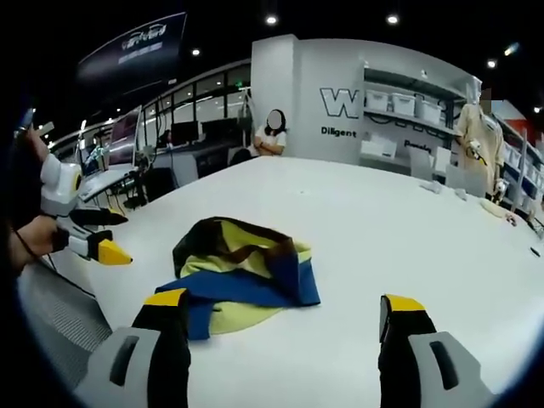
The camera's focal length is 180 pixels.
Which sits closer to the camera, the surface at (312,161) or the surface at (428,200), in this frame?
the surface at (428,200)
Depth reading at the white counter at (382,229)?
380 millimeters
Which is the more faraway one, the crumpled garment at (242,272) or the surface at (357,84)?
the surface at (357,84)
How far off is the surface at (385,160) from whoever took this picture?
1768 millimeters
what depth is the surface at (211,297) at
198 millimeters
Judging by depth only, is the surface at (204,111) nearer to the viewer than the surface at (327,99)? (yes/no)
no
